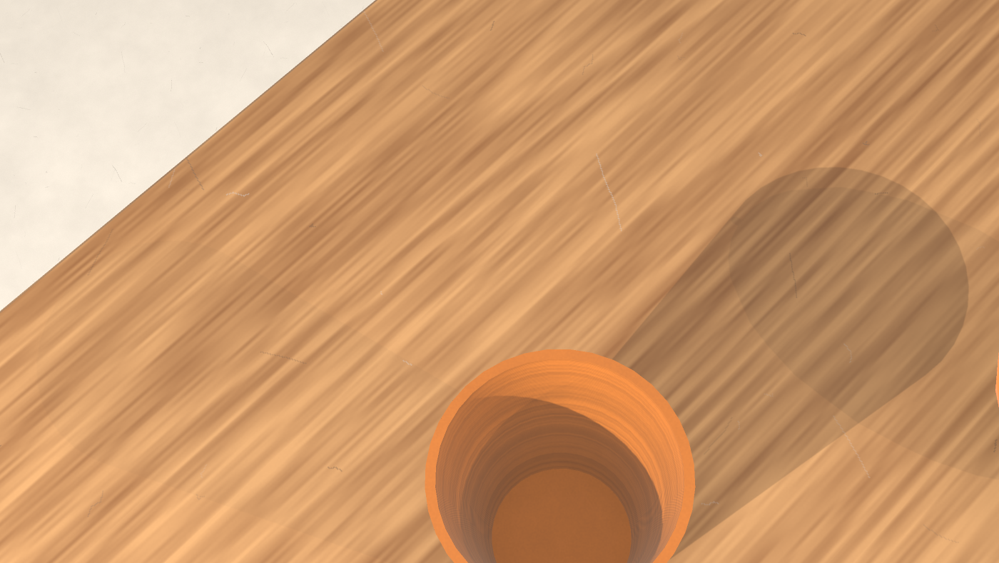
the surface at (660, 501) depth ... 16 in
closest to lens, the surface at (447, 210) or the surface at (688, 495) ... the surface at (688, 495)
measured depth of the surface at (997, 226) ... 19 in
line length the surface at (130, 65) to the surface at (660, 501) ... 40 in
